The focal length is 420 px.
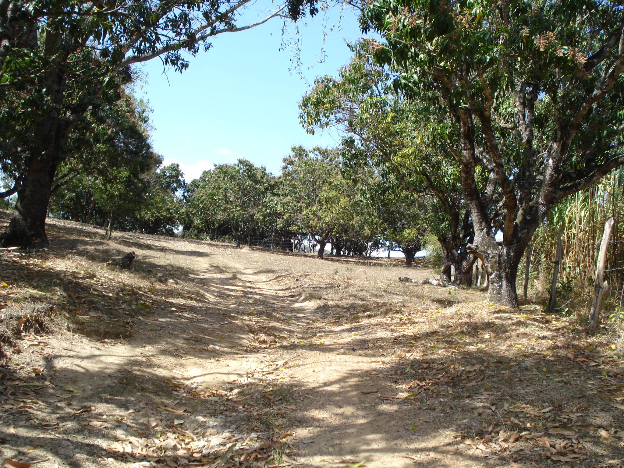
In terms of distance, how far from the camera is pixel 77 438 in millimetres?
3287

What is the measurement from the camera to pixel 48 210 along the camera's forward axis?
33125 mm

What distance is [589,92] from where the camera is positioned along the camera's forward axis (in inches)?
329

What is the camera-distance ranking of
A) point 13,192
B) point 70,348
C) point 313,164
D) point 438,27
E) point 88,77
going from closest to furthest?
point 70,348 < point 438,27 < point 88,77 < point 13,192 < point 313,164

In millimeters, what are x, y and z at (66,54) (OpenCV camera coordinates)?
(-4343, -3184, 7375)

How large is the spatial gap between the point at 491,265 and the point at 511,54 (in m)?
4.10

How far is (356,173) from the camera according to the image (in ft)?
50.1

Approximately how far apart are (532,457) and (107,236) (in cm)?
1983

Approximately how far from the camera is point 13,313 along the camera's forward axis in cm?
482

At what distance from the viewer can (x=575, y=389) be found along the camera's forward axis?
4281mm

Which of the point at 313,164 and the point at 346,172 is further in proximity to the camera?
the point at 313,164

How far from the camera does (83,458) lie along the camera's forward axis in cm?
306

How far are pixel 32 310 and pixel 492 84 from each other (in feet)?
26.1

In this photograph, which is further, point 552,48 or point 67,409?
point 552,48

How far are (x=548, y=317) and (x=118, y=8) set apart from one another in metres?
9.26

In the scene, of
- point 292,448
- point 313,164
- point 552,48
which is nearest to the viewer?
point 292,448

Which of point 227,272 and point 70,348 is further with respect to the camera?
point 227,272

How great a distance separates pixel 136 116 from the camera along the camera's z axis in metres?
18.6

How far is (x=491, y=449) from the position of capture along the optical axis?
3.39 meters

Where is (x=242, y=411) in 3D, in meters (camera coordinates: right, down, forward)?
(-0.74, 1.88, 4.42)

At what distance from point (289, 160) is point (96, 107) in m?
28.4

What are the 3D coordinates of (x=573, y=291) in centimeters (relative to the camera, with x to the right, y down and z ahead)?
(492, 107, 783)

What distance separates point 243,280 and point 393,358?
363 inches
